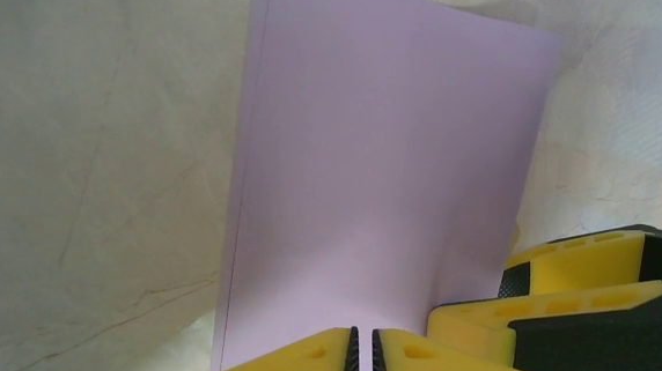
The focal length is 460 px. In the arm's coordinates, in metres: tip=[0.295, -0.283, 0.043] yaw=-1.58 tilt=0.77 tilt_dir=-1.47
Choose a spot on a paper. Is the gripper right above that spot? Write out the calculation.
Paper: at (380, 132)
Where the gripper would land: (295, 299)
Error right in the picture ≈ 0.027 m
Error up in the picture ≈ 0.037 m
Picture right, in the arm's axes = (cos(yaw), sin(yaw)) = (cos(-1.58), sin(-1.58)) = (-0.009, -1.000)
Picture up, in the arm's axes = (-sin(yaw), cos(yaw)) = (1.000, -0.009)
Move = error right × picture right + error up × picture up = 0.027 × (-0.009, -1.000) + 0.037 × (1.000, -0.009) = (0.037, -0.027) m
Goal = tip + move = (0.295, -0.283) + (0.037, -0.027) = (0.332, -0.310) m
Length of the move = √(0.037² + (-0.027)²) = 0.046 m
Lined up (within 0.02 m)? 0.046 ≥ 0.02, so no
